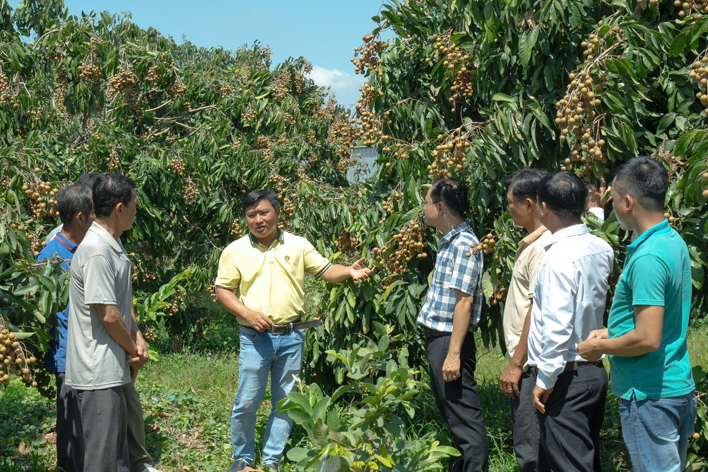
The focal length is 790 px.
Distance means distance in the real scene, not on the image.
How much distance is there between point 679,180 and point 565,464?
4.75 feet

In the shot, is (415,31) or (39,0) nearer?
(415,31)

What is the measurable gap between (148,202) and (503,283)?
492 centimetres

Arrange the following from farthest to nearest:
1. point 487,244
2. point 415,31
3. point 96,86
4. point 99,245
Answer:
point 96,86
point 415,31
point 487,244
point 99,245

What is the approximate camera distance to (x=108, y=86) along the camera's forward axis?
8.49 metres

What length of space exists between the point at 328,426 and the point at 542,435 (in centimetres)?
105

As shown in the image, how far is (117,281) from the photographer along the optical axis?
377 centimetres

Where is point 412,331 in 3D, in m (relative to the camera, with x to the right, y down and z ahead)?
(0.39, 0.64, 5.29)

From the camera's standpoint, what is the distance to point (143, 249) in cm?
928

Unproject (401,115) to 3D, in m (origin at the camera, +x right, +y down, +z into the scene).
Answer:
(0.33, -0.82, 5.48)

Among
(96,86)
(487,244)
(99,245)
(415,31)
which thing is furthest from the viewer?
(96,86)

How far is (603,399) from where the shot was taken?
364 centimetres

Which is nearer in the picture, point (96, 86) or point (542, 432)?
point (542, 432)

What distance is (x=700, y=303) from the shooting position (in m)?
4.33

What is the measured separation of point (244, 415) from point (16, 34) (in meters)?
6.74

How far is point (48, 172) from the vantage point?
7389 millimetres

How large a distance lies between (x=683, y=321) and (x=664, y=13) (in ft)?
6.58

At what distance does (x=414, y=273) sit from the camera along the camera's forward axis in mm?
5332

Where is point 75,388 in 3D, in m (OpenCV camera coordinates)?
(-1.32, 0.72, 3.65)

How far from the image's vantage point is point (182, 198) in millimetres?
8976

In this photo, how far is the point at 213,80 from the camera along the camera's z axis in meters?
9.76

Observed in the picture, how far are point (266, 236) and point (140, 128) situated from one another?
5009 mm

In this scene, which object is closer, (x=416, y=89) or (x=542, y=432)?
(x=542, y=432)
